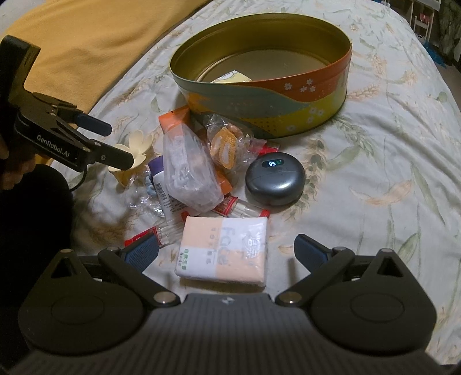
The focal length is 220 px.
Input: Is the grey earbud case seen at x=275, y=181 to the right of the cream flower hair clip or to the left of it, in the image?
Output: Right.
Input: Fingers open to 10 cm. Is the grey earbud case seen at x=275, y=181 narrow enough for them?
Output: Yes.
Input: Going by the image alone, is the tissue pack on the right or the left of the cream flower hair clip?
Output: Right.
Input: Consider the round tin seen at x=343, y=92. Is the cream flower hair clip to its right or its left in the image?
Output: Left.
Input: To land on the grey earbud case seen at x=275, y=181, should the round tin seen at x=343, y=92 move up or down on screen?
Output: Down.
